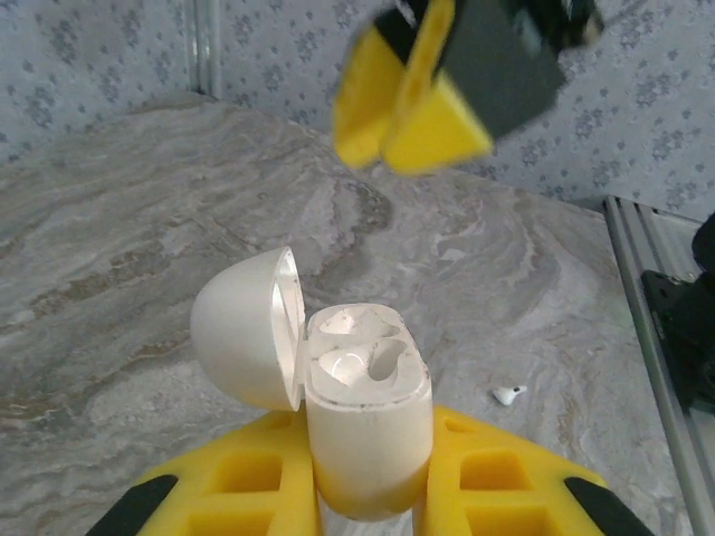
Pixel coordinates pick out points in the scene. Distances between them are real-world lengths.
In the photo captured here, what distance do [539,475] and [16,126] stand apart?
2.139ft

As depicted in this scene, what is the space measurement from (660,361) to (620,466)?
14.8cm

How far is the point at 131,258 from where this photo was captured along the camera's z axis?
1.324 feet

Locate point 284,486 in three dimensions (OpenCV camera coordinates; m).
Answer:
(-0.011, 0.030, 0.060)

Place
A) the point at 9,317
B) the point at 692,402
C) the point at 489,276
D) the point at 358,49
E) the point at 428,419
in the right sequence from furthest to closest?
the point at 489,276, the point at 692,402, the point at 9,317, the point at 358,49, the point at 428,419

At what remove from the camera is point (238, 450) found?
0.07 m

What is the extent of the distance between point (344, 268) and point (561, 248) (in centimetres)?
29.0

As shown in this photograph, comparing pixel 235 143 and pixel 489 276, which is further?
pixel 235 143

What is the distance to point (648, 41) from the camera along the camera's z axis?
1.901 feet

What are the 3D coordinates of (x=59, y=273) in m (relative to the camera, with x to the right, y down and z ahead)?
(-0.262, 0.004, 0.375)

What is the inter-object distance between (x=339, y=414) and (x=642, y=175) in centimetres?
77.2

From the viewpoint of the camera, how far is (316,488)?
6.9 cm

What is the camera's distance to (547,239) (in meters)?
0.56

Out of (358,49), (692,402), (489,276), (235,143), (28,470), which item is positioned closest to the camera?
(358,49)

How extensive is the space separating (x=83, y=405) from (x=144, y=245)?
0.579ft

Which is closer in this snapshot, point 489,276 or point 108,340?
point 108,340

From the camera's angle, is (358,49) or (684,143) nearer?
(358,49)

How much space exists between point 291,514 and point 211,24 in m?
0.85

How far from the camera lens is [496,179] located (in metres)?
0.75

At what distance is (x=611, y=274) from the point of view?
526 mm

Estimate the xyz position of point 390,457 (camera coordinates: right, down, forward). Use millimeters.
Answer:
(4, 27, 63)

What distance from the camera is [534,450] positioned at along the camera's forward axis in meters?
0.07

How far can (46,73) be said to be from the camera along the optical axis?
523 mm
